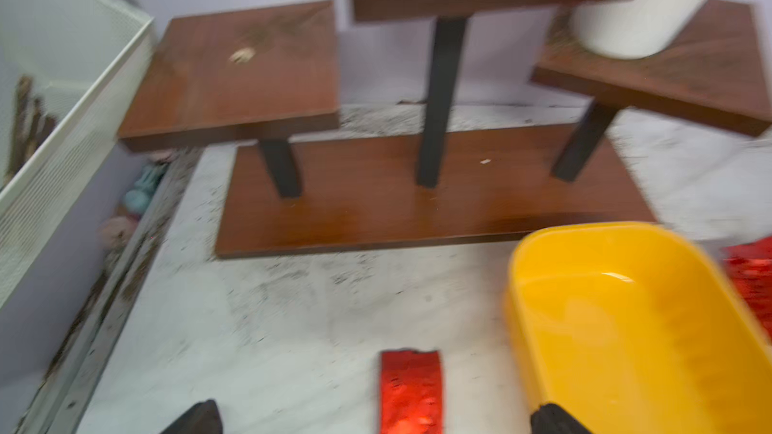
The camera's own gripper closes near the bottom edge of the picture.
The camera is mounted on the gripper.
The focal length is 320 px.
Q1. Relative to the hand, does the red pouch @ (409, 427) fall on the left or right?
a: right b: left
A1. a

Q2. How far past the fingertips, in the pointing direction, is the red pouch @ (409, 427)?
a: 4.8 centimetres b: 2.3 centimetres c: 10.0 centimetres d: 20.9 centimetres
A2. c

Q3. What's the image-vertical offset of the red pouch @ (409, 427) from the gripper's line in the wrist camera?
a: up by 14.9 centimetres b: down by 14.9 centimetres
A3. b

